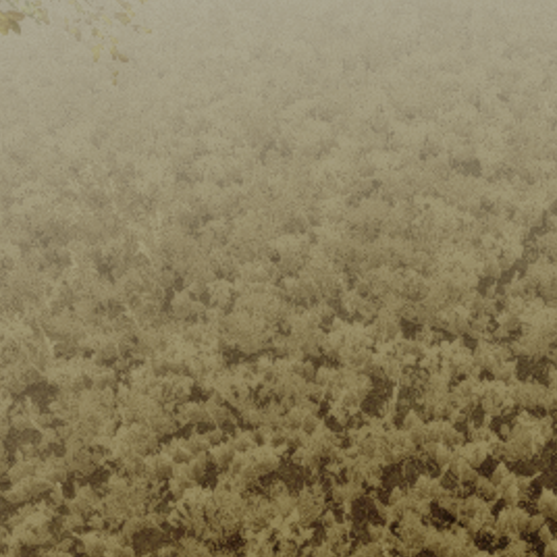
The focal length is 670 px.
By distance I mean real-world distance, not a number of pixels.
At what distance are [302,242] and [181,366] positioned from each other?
2760 millimetres

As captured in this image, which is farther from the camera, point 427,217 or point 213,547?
point 427,217

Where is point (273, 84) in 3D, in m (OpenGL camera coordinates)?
(0.00, 3.93, -13.60)

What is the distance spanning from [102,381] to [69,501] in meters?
1.58

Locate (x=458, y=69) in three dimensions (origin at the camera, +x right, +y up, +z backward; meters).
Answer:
(3.71, 4.30, -13.07)

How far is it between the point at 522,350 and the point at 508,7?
404 inches

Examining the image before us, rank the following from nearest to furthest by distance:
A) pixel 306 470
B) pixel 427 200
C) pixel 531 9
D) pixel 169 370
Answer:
pixel 306 470, pixel 169 370, pixel 427 200, pixel 531 9

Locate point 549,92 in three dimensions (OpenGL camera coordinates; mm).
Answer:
(5097, 3518, -11640)

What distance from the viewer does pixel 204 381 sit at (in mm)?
7774

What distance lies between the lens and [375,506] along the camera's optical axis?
21.7ft

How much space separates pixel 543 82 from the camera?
12.8 m

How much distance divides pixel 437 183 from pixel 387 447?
15.6ft

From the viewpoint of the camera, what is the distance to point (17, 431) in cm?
811

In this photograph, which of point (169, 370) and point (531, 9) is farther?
point (531, 9)

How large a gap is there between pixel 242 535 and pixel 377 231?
5.02 metres

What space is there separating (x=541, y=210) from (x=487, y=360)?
280 centimetres

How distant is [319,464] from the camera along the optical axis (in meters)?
7.02

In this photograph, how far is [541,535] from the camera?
597 cm

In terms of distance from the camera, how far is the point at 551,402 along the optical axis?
681 centimetres

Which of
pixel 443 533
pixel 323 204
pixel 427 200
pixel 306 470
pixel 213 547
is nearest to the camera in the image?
pixel 443 533

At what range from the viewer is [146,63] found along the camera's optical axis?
1451 centimetres

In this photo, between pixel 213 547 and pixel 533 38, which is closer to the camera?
pixel 213 547

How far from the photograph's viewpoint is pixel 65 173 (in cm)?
1127
